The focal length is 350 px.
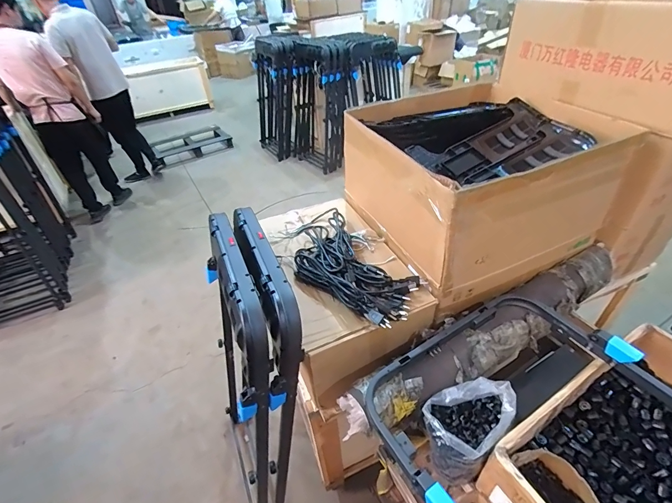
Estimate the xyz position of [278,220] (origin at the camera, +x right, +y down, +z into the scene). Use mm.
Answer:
(-185, -98, 1117)

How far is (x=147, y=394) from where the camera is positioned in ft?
5.626

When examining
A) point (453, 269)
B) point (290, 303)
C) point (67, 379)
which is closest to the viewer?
point (290, 303)

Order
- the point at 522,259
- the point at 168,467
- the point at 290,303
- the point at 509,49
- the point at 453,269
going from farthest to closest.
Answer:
the point at 168,467 > the point at 509,49 > the point at 522,259 > the point at 453,269 > the point at 290,303

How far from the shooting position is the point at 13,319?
217.1cm

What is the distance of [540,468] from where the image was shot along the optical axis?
722 millimetres

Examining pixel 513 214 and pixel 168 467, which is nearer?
pixel 513 214

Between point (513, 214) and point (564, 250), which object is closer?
point (513, 214)

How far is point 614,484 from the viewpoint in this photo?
27.10 inches

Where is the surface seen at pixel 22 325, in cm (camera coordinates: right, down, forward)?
(-191.8, 45.3, 213.8)

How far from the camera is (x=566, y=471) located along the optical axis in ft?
2.249

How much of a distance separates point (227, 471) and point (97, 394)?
80.4 cm

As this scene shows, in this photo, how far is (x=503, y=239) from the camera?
2.595ft

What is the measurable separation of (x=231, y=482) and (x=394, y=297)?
3.770 ft

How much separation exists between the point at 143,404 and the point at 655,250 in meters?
2.192

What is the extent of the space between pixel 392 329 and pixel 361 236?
30.9 centimetres

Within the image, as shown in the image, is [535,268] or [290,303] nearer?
[290,303]

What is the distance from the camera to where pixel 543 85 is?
1024mm

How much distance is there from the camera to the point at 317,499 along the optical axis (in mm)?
1332

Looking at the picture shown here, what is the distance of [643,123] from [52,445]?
2432 millimetres

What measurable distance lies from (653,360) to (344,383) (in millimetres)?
720

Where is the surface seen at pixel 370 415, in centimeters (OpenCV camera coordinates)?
(6.7, 31.9, 68.0)

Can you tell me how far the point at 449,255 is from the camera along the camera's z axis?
0.743 meters
